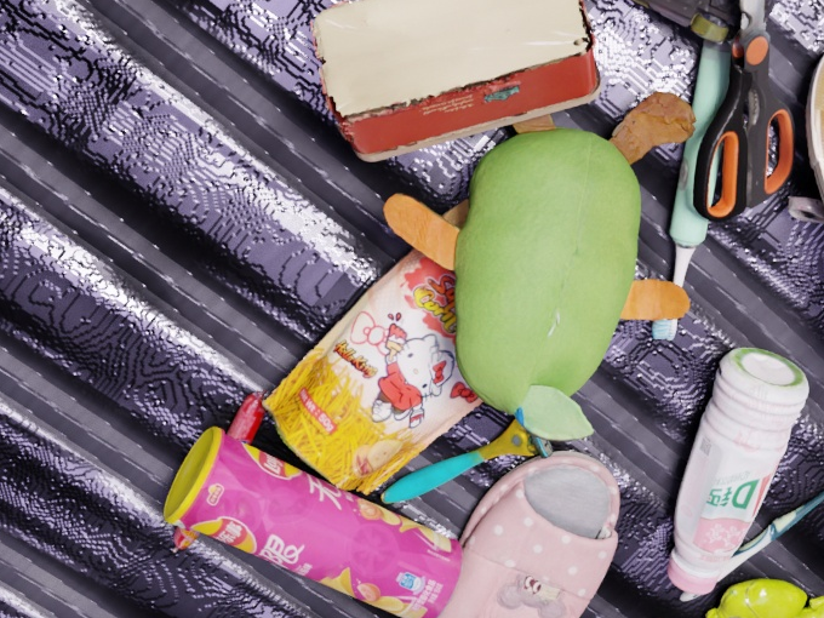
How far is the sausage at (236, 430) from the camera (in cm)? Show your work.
Edges: (261, 392), (174, 548)
True size across the line of sight ~ 13.3 cm
Size in the image = sqrt((261 - 174)**2 + (548 - 392)**2) = 179 px
Focal length ~ 1110 px
Depth = focal length * true size / size in the image = 1110 * 13.3 / 179 = 82.5 cm
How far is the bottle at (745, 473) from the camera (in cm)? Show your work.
Edges: (773, 352), (688, 599)
True size across the line of sight ~ 19.9 cm
Size in the image = sqrt((773 - 688)**2 + (599 - 352)**2) = 261 px
Depth = focal length * true size / size in the image = 1110 * 19.9 / 261 = 84.6 cm
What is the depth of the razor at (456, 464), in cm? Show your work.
Edges: (381, 495), (549, 441)
True size across the line of sight ~ 13.3 cm
Size in the image = sqrt((549 - 381)**2 + (495 - 441)**2) = 176 px
Depth = focal length * true size / size in the image = 1110 * 13.3 / 176 = 83.9 cm
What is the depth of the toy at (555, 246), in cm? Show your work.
Edges: (546, 128), (546, 441)
True size across the line of sight ~ 20.9 cm
Size in the image = 441 - 128 = 313 px
Depth = focal length * true size / size in the image = 1110 * 20.9 / 313 = 74.1 cm
